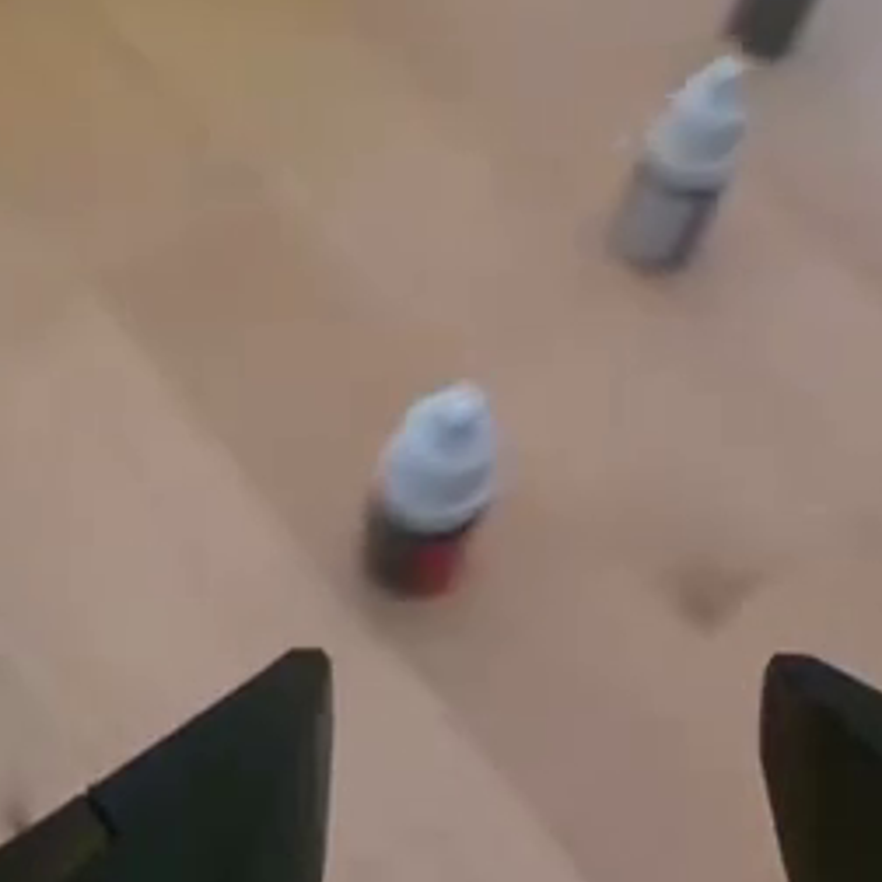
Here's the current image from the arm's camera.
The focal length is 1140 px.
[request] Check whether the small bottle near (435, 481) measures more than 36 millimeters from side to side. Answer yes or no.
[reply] No.
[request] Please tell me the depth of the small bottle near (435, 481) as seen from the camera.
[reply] 172 millimeters.
